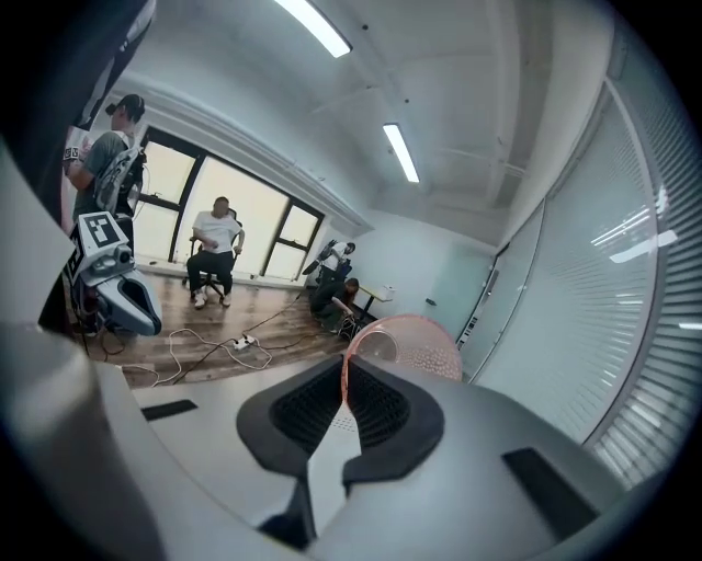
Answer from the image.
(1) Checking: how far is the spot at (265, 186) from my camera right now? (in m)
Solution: Roughly 2.511 m.
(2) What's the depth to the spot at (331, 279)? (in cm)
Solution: Approximately 300.8 cm.
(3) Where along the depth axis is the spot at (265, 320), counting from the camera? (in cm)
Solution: Its depth is about 207.8 cm.
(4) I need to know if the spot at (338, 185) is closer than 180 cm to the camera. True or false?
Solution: false
